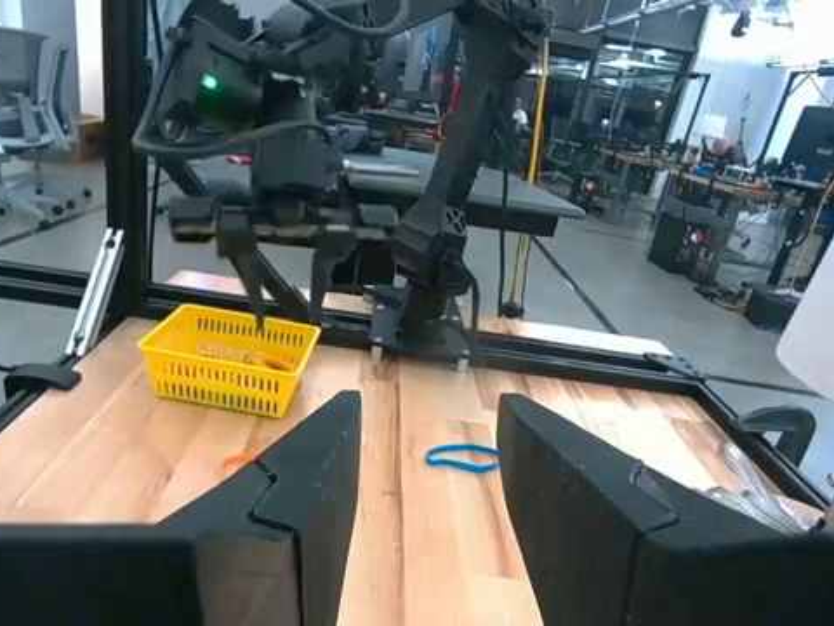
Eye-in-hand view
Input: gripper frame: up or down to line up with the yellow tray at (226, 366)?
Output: Down.
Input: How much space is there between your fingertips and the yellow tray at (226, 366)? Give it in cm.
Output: About 43.6 cm.
